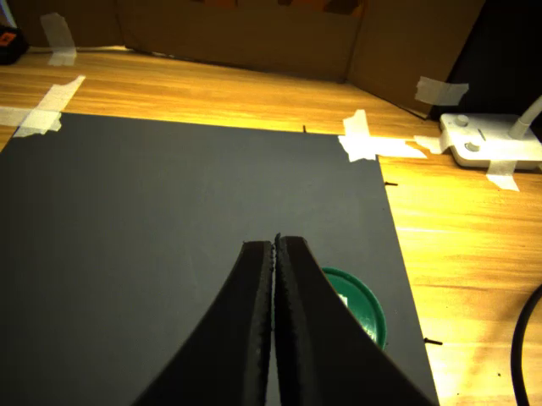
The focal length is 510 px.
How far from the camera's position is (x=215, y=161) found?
42.6 cm

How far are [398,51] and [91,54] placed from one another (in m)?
0.287

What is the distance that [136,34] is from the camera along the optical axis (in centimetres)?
49.8

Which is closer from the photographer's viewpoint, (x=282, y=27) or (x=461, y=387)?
(x=461, y=387)

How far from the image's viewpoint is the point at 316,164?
1.416 ft

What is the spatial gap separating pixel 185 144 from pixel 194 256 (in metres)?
0.107

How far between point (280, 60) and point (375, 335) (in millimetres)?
287

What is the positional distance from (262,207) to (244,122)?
9.3cm

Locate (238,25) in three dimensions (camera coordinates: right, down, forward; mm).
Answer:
(-31, -165, 481)

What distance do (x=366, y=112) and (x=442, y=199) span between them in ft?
0.368

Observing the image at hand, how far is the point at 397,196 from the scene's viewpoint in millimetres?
415

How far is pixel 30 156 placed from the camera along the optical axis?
42.6 cm

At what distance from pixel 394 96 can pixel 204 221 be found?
0.731 feet

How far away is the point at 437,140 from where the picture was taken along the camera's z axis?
0.457 metres

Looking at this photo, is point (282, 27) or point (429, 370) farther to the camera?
point (282, 27)

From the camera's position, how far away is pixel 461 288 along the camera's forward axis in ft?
1.216

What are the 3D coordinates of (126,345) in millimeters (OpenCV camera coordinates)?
(-94, 93, 336)

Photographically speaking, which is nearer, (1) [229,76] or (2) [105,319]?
(2) [105,319]

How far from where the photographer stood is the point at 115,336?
34.0cm

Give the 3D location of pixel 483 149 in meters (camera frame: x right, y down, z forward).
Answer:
(0.180, -0.045, 0.439)

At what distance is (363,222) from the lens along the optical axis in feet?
1.314
